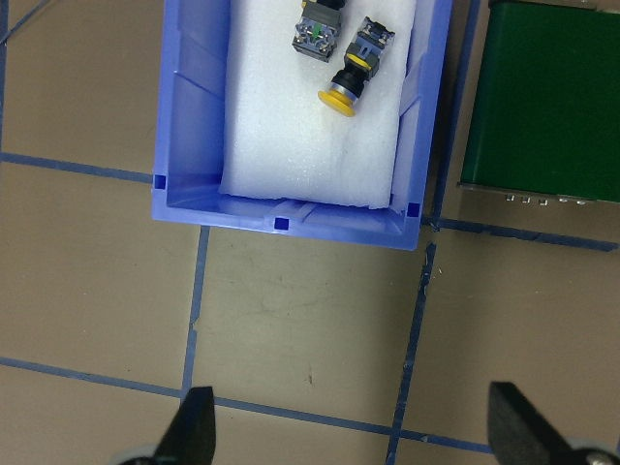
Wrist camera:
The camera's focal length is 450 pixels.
- What depth does the camera see the yellow button at pixel (357, 61) at, in cm?
- 38 centimeters
- Quick one: the blue bin at pixel (280, 221) nearer the lens than the white foam liner at pixel (311, 154)? Write 1 for yes and 0 for no.
- 1
- how far the blue bin at pixel (280, 221) from the yellow button at pixel (357, 61)
I need it in cm.
- 16 centimeters
- Estimate how far from the lens the point at (301, 123) is. I need it in cm.
- 43 centimeters
- Check if the point at (542, 17) is closer to camera than the point at (139, 45). Write 1 for yes and 0 for no.
- 1
- distance camera the point at (134, 274)
I need it in cm.
- 49 centimeters
- I want the depth gap: how far behind the point at (228, 98) is the point at (61, 450), in cm?
- 10 centimeters
